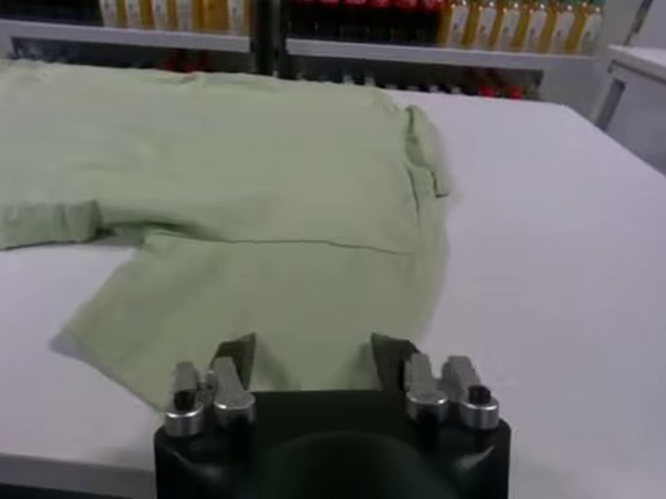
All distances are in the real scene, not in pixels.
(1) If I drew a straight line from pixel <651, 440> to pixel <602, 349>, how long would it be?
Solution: approximately 4.8 cm
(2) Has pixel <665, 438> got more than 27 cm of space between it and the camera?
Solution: no
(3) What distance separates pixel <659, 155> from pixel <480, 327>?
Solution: approximately 264.6 cm
